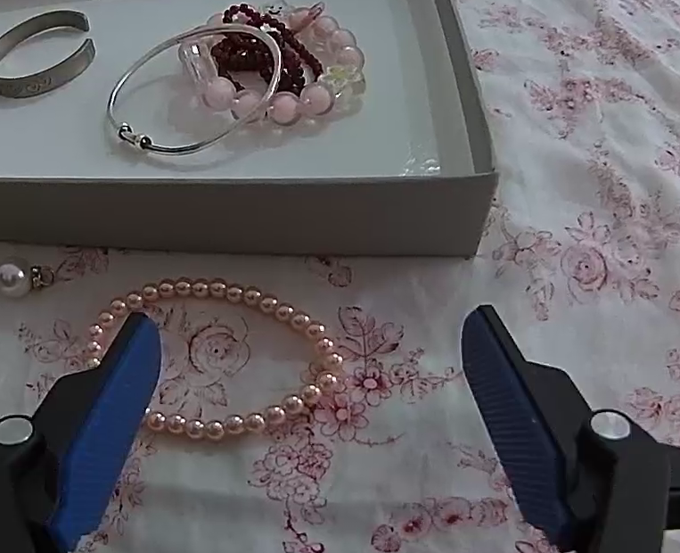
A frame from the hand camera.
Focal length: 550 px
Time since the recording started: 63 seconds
Distance of the pearl earring seen at (14, 279) from the lens? A rough figure will do. Answer in a sentence.
The depth of the pearl earring seen at (14, 279) is 15 centimetres.

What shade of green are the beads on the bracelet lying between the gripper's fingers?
Those beads aren't green; they are a pearly peach-pink.

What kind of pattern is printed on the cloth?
Pink and red flowers

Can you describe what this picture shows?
A gripper with blue-padded fingers is over a beaded bracelet on a floral cloth, next to an open box holding more jewellery.

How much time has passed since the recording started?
63 seconds

